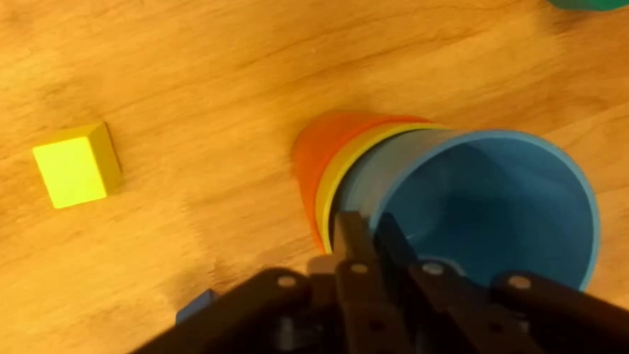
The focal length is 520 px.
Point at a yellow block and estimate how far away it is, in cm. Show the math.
Location: (76, 159)
Endpoints: (43, 178), (115, 153)
Size in the image = √((115 - 43)² + (178 - 153)²) = 76 px
Actual size ≈ 3.9 cm
Distance = focal length · actual size / size in the image = 520 · 3.9 / 76 = 26.7 cm
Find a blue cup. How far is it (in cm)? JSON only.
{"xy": [485, 195], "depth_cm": 20.6}
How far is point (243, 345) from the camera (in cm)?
10.3
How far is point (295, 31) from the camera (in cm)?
28.4
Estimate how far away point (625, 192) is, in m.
0.354
